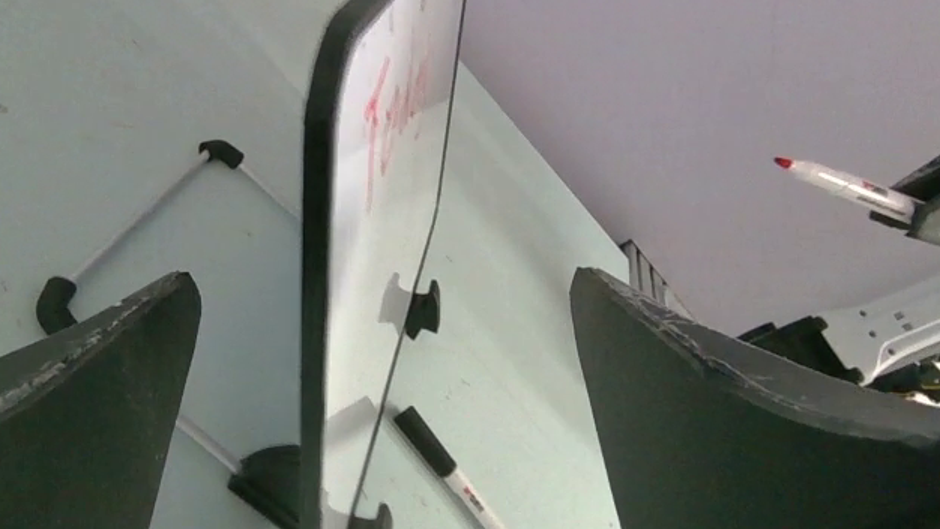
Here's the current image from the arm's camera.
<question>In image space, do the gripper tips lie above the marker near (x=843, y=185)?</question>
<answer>No.</answer>
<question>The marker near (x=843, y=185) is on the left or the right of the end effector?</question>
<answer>Right.</answer>
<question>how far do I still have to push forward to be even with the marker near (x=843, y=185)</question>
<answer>Around 8.3 centimeters.</answer>
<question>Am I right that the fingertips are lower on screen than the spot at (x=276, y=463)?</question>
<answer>No.</answer>
